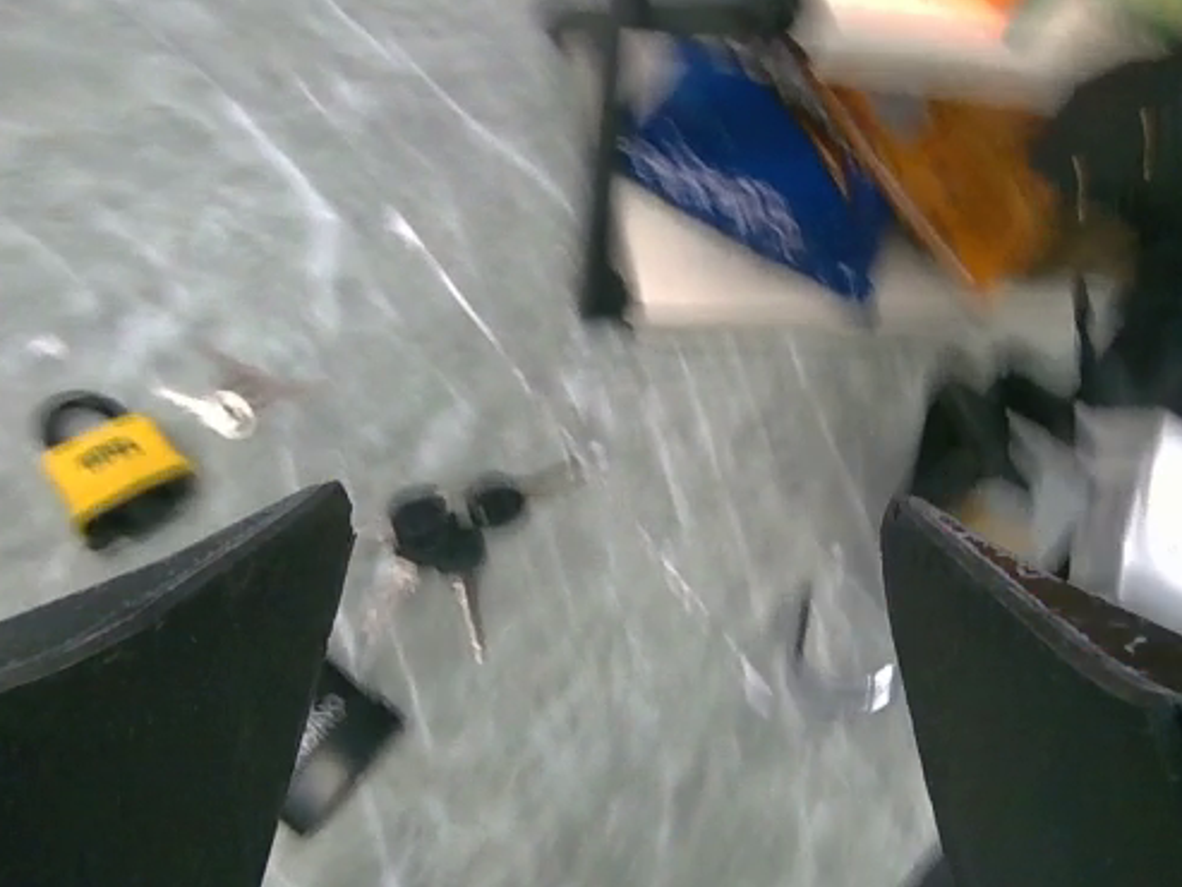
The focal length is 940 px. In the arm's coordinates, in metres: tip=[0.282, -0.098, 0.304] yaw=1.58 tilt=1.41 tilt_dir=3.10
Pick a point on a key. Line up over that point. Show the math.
Key: at (497, 499)
Where the gripper would land: (420, 775)
Gap right in the image ≈ 0.019 m
Gap up in the image ≈ 0.125 m
Image right, in the arm's axes = (cos(yaw), sin(yaw)) = (cos(1.58), sin(1.58)) = (-0.009, 1.000)
Image up, in the arm's axes = (-sin(yaw), cos(yaw)) = (-1.000, -0.009)
Move = gap right × image right + gap up × image up = 0.019 × (-0.009, 1.000) + 0.125 × (-1.000, -0.009) = (-0.125, 0.018) m
Goal = tip + move = (0.282, -0.098) + (-0.125, 0.018) = (0.157, -0.080) m
Length of the move = √((-0.125)² + 0.018²) = 0.126 m
Lined up to begin with (within 0.02 m)? 0.126 ≥ 0.02, so no
